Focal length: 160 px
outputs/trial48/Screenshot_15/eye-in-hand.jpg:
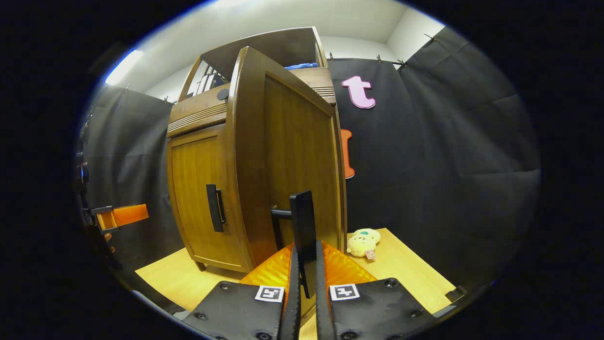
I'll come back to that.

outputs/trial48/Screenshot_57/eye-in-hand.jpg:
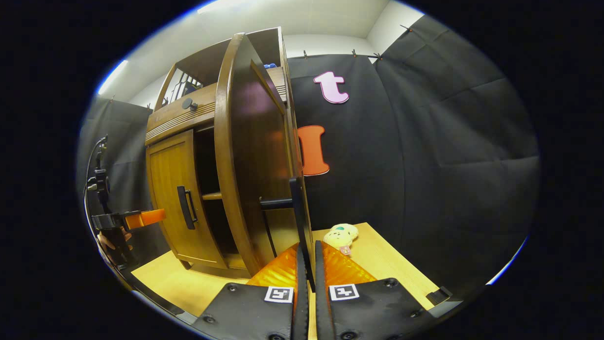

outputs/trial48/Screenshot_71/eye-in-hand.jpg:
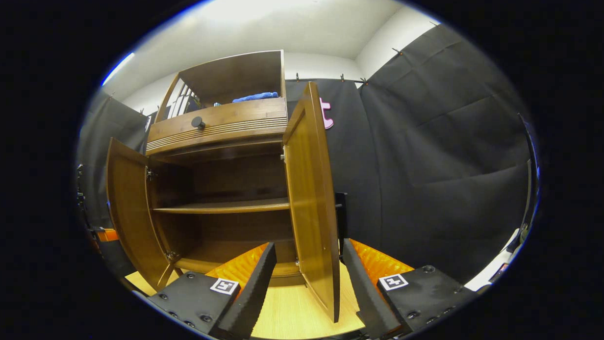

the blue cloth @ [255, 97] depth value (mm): 502
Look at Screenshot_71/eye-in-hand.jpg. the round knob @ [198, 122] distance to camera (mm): 377
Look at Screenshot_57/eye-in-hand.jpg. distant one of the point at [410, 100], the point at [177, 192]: point at [410, 100]
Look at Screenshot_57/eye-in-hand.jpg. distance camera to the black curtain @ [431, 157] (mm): 624
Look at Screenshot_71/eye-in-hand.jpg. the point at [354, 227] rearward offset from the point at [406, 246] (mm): 288
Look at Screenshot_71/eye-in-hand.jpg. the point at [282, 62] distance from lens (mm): 545
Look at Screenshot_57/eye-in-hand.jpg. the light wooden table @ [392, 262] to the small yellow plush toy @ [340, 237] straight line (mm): 278
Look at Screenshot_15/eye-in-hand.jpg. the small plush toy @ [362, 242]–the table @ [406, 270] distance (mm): 263
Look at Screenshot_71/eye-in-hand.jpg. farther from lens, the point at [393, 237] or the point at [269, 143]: point at [393, 237]
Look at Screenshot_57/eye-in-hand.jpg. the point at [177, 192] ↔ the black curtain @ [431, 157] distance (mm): 1092
